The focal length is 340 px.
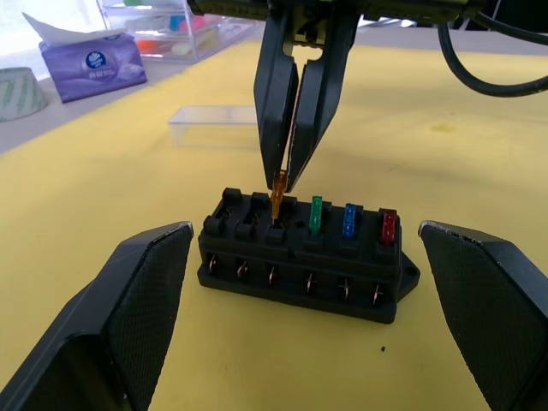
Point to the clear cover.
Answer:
[214,127]

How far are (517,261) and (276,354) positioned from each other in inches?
3.90

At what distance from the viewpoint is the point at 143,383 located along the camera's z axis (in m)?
0.068

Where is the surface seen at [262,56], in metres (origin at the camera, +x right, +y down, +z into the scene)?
(-0.005, -0.060, 0.136)

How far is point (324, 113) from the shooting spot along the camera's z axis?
0.145m

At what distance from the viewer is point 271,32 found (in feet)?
0.437

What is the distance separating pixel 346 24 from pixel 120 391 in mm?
138

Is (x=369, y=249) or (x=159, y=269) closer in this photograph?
(x=159, y=269)

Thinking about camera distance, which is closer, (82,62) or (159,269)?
(159,269)

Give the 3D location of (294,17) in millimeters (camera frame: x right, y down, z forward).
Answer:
(8, -75, 133)

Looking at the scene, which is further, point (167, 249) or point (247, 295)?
point (247, 295)

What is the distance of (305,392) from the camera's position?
125 millimetres

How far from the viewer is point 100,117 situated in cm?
35.6

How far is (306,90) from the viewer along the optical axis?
0.136 m

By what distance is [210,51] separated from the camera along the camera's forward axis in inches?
23.18

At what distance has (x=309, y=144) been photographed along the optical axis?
0.506ft

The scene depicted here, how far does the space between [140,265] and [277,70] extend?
9.8 centimetres

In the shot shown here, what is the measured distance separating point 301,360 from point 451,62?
0.193 meters
